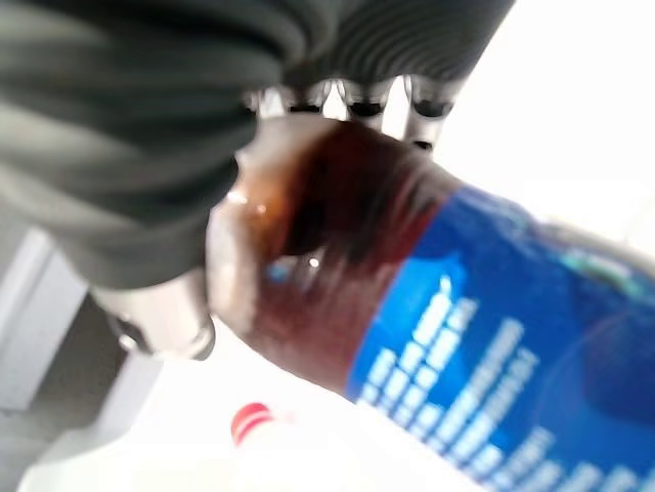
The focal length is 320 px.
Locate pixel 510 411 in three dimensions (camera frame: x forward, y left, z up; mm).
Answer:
(63, -38, -29)

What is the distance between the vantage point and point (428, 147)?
131 mm

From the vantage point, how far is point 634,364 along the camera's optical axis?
0.055 meters

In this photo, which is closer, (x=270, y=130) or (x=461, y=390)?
(x=461, y=390)

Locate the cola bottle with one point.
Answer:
[408, 309]

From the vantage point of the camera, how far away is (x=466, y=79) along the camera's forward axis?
91 millimetres

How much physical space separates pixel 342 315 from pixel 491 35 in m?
0.073

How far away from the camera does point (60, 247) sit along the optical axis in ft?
0.203

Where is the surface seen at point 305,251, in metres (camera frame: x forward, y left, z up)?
(0.084, 0.002, 0.003)

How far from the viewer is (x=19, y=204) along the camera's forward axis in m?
0.055

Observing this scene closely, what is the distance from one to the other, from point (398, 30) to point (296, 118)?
0.126 feet

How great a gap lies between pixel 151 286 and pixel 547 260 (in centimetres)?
8.6

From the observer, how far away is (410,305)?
2.98 inches

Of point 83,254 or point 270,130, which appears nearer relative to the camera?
point 83,254

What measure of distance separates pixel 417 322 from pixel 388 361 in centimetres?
1.1

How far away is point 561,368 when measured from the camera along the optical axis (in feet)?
0.204

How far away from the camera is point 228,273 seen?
0.084 metres
